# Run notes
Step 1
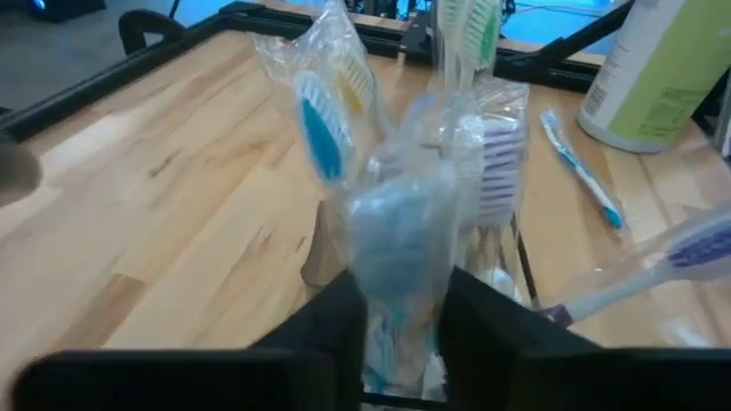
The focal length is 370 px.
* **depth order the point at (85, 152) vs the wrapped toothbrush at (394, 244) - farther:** the point at (85, 152)
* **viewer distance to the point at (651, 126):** 40.7 cm
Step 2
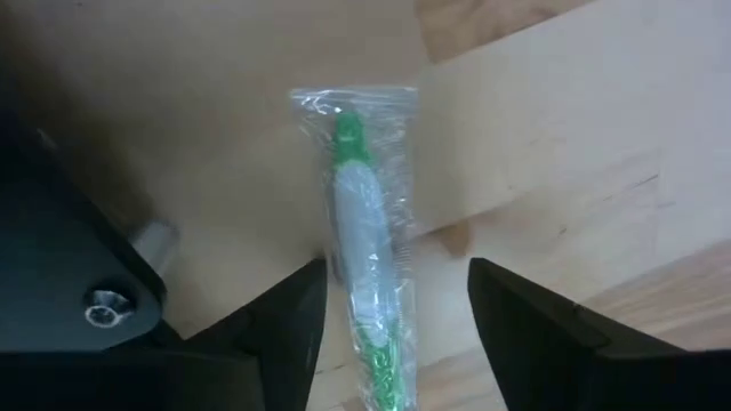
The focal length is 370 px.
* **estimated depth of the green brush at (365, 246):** 9.6 cm
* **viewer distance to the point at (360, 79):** 8.0 cm
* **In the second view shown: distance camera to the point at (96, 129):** 8.1 cm
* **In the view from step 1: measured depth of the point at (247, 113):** 43.3 cm
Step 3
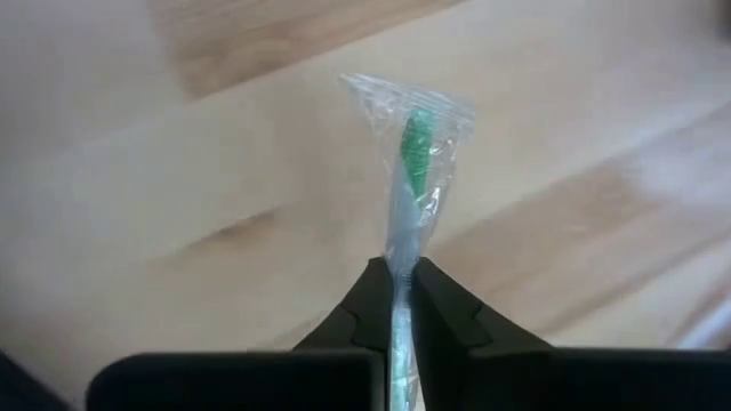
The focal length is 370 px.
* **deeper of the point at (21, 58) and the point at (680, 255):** the point at (680, 255)
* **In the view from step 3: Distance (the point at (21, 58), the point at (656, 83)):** 23.1 cm
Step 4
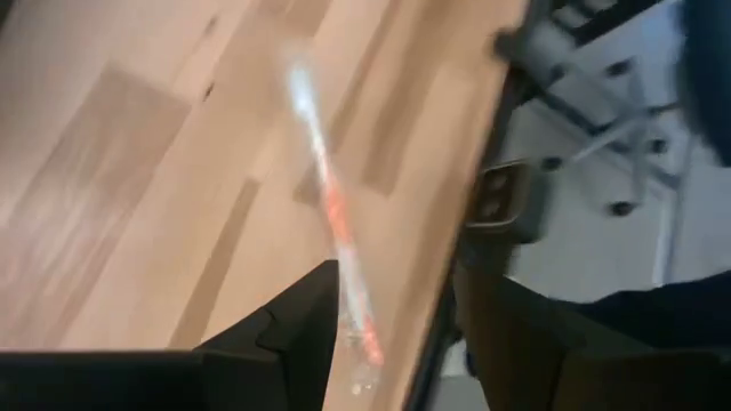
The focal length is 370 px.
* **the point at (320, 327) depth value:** 7.9 cm
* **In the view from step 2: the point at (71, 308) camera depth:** 7.1 cm
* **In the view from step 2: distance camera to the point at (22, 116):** 7.8 cm
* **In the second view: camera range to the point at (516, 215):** 10.6 cm
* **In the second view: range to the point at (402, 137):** 8.8 cm
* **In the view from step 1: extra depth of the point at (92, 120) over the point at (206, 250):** 11.5 cm
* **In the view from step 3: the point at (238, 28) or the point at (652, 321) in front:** the point at (238, 28)
